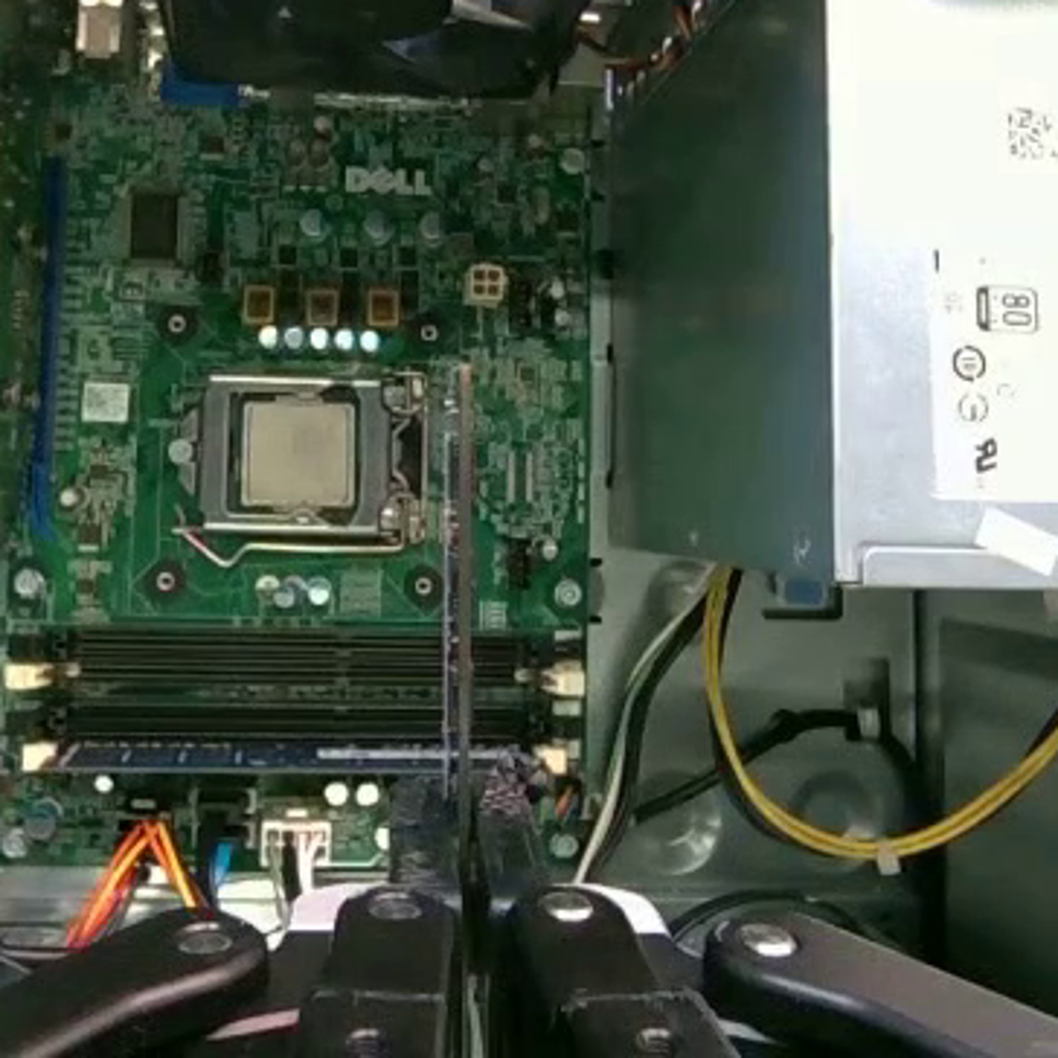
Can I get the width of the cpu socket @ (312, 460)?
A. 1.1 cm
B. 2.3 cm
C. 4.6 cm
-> C. 4.6 cm
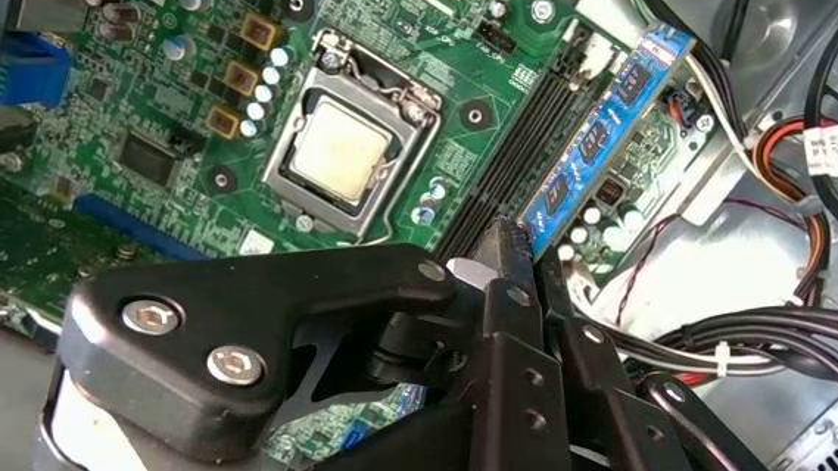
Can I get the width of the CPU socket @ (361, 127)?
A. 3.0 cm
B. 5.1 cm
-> B. 5.1 cm
